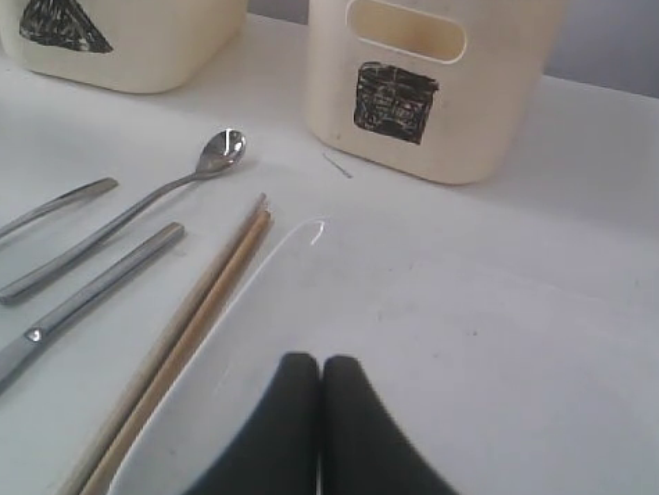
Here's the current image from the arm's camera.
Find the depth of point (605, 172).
Roughly 54.6 centimeters.
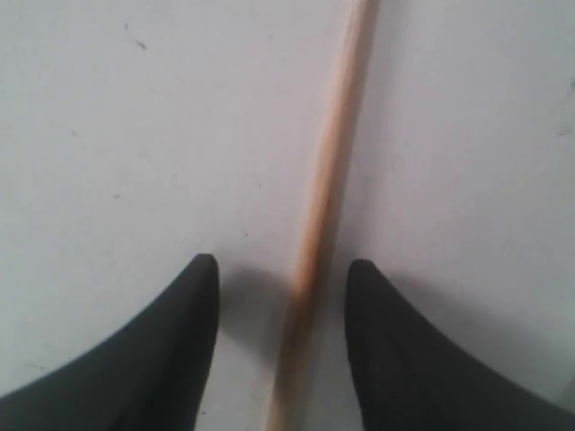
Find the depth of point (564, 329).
Roughly 12.8 centimeters.
